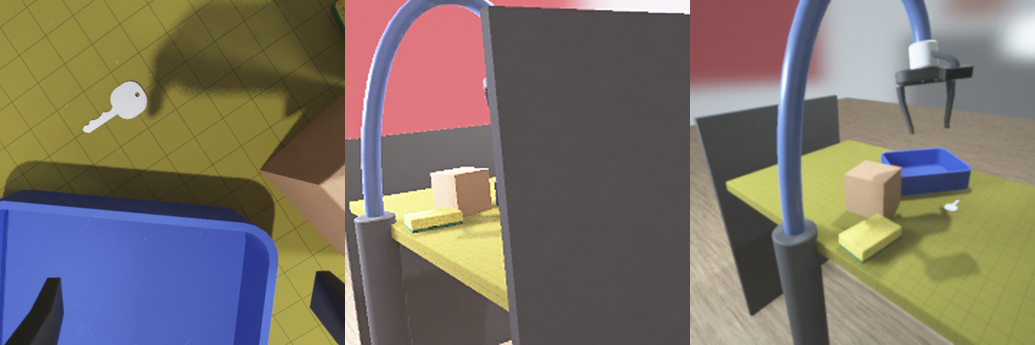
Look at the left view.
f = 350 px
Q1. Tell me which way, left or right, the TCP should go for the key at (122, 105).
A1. left

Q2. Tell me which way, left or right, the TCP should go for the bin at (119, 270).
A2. left

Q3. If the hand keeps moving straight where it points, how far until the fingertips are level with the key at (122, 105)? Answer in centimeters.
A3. 18.5 cm

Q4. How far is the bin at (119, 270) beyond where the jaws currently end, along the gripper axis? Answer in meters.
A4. 0.153 m

